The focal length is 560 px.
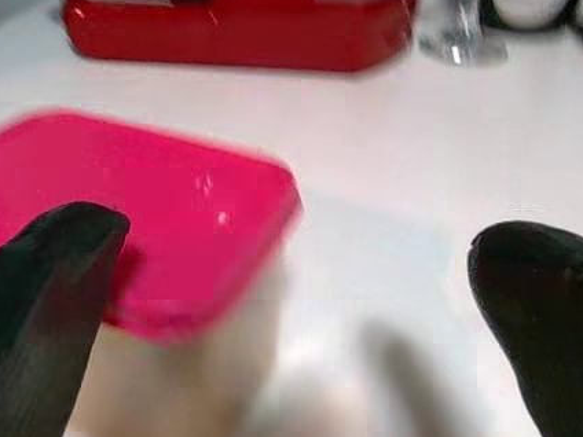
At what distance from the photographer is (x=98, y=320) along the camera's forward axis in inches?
3.68

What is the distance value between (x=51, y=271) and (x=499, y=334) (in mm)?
74

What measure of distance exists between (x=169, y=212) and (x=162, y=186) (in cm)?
1.2

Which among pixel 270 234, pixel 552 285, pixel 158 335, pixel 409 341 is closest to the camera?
pixel 552 285

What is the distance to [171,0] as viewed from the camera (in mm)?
381

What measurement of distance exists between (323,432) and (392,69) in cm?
29.9

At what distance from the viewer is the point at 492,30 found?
45.6cm

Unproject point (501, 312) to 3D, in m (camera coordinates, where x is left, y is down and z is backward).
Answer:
(-0.035, 0.016, -0.097)

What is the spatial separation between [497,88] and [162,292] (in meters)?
0.333

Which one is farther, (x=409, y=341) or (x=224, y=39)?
(x=224, y=39)

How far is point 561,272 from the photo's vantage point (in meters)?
0.079

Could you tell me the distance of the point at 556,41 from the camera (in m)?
0.457

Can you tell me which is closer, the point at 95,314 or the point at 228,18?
the point at 95,314

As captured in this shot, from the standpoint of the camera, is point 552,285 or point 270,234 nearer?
point 552,285

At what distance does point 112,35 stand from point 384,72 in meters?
0.197

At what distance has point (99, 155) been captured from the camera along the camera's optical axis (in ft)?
0.504

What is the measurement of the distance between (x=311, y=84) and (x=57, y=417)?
0.328 m

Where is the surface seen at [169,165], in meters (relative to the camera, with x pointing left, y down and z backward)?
(0.034, -0.015, -0.151)

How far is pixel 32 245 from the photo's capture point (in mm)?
75

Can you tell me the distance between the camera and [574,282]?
7.7 centimetres

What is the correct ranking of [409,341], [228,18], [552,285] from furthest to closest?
[228,18] → [409,341] → [552,285]

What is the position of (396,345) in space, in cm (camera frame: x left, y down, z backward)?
(-3.5, 4.2, -19.2)

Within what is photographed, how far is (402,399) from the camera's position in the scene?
0.578 feet
